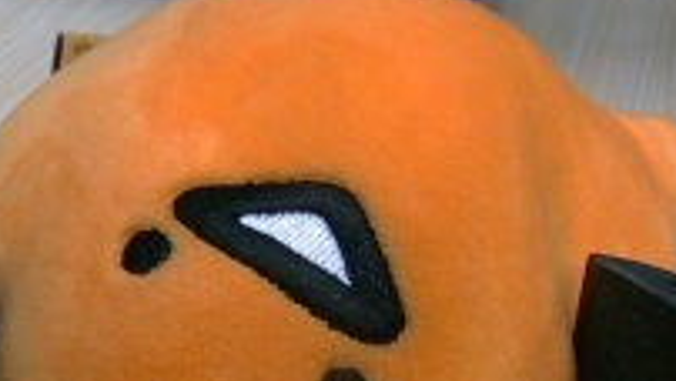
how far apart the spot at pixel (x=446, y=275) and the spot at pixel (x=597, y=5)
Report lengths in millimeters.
300 millimeters
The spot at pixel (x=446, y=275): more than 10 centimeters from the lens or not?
no
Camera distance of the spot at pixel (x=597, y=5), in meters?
0.348 meters
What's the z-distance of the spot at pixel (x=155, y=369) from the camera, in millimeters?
74 millimeters
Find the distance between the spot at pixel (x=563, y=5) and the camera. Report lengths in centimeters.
34.4 centimeters
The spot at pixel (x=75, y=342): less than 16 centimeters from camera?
yes
